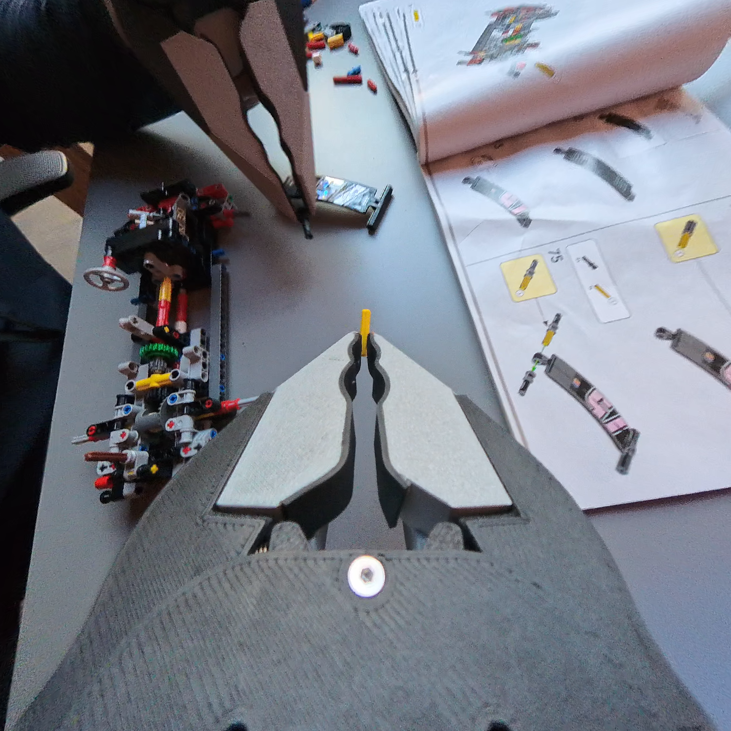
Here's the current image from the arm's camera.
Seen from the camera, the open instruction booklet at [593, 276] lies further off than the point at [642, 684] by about 15 cm.
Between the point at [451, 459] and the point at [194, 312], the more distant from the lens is the point at [194, 312].
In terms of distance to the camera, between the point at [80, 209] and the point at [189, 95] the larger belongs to the point at [80, 209].
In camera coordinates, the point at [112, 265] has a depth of 21 cm.
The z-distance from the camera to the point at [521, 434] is 17 cm.
